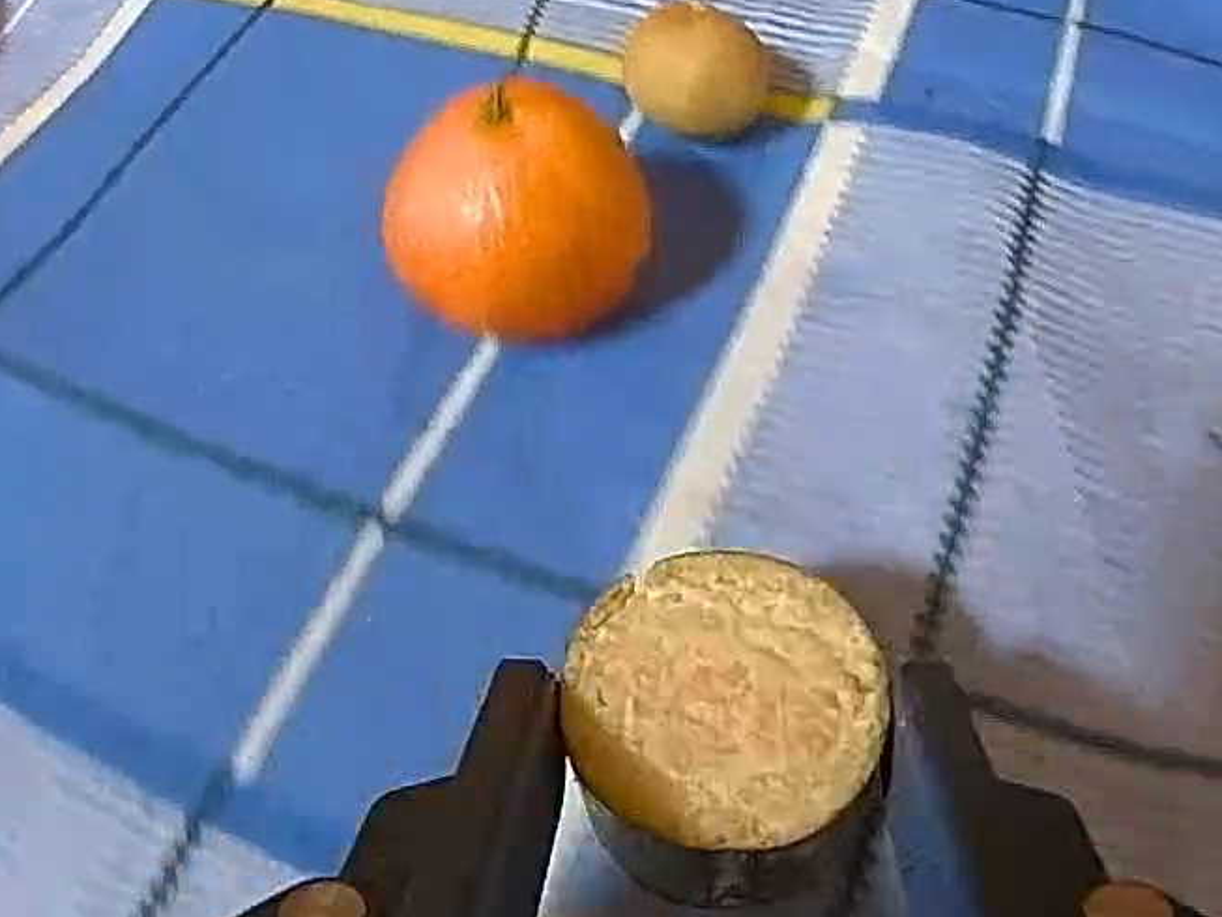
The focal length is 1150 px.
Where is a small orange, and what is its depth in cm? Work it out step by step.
Location: (521, 206)
Edges: (426, 123), (611, 309)
Span in the image = √((611 - 426)² + (309 - 123)²) = 262 px
Physical span ≈ 4.0 cm
Distance from the camera = focal length × physical span / span in the image = 1150 × 4.0 / 262 = 17.6 cm
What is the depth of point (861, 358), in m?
0.18
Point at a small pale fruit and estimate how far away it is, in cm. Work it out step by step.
Location: (698, 72)
Edges: (630, 37), (762, 103)
Span in the image = √((762 - 630)² + (103 - 37)²) = 148 px
Physical span ≈ 2.7 cm
Distance from the camera = focal length × physical span / span in the image = 1150 × 2.7 / 148 = 21.0 cm
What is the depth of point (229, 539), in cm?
15.7
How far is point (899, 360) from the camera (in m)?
0.18
